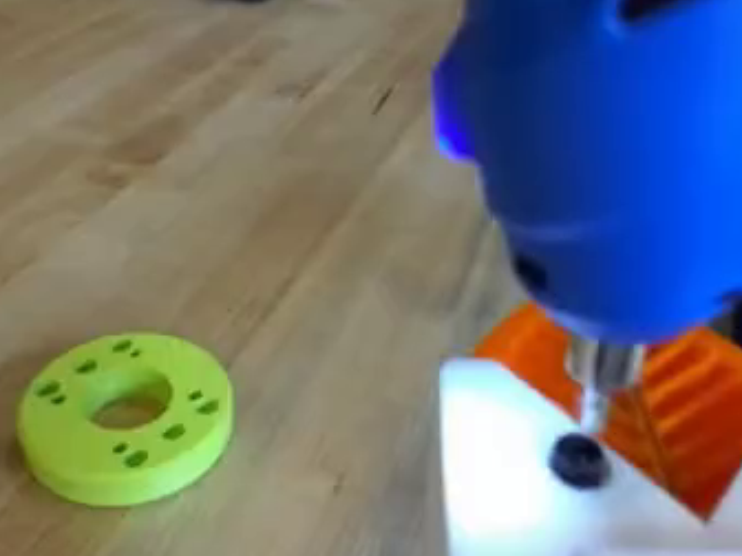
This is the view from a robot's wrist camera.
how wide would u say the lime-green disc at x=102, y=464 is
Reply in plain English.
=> The lime-green disc at x=102, y=464 is approximately 8.7 cm in width.
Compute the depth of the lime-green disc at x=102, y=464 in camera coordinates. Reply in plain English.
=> The lime-green disc at x=102, y=464 is at a depth of 31.9 cm.
